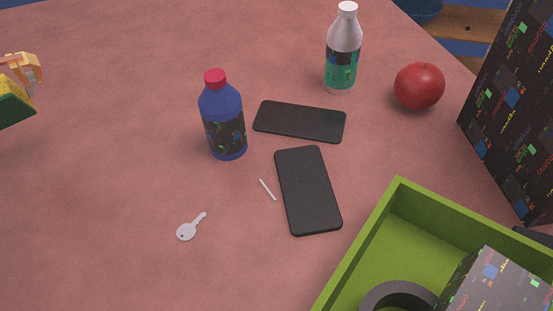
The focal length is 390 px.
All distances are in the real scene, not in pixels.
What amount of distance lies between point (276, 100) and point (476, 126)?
328 mm

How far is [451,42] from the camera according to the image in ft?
7.169

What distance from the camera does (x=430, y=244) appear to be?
50.8 centimetres

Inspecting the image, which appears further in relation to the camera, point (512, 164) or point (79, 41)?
point (79, 41)

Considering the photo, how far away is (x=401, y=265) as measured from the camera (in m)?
0.491

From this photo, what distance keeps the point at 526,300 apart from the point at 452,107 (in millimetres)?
408

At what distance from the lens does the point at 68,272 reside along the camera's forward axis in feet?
1.653

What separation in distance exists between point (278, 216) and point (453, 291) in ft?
0.838

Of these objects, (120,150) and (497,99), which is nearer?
(497,99)

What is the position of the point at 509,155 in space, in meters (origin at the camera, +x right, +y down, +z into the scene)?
(0.320, 0.000, 0.529)

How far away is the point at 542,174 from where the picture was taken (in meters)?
0.475

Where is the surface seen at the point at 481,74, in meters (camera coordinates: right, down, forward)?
(0.299, -0.118, 0.562)

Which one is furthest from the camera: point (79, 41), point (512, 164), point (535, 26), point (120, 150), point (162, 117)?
point (79, 41)

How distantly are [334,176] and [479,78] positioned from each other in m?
0.256

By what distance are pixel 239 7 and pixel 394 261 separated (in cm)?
67.0

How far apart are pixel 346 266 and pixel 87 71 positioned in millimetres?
638

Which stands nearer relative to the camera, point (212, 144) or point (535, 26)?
point (535, 26)

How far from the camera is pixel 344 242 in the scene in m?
0.516

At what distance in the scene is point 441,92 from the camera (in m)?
0.625

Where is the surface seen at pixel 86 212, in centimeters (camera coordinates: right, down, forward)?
(-27.7, 8.3, 56.0)

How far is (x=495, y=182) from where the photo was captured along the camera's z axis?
1.862 feet

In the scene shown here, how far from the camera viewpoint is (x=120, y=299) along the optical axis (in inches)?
18.86

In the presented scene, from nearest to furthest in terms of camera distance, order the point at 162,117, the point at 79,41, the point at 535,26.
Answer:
1. the point at 535,26
2. the point at 162,117
3. the point at 79,41
